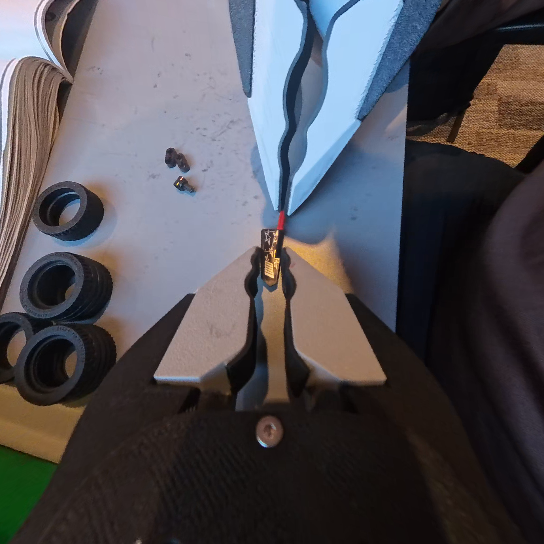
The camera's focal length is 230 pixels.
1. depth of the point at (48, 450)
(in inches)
Roughly 5.4 inches from the viewpoint.
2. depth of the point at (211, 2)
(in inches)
Roughly 8.7 inches from the viewpoint.
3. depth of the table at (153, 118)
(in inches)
Roughly 7.6 inches from the viewpoint.
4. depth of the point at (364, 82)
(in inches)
Roughly 4.1 inches from the viewpoint.
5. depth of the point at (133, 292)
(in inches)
Roughly 6.2 inches from the viewpoint.
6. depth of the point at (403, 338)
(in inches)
Roughly 8.8 inches from the viewpoint.
